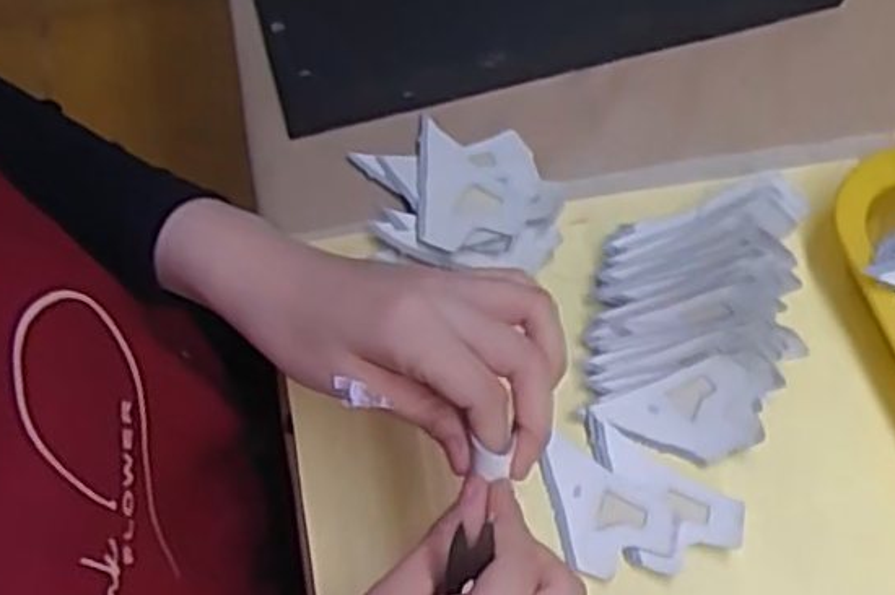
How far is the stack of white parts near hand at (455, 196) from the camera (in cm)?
50.3
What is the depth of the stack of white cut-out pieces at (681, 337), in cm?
48.3
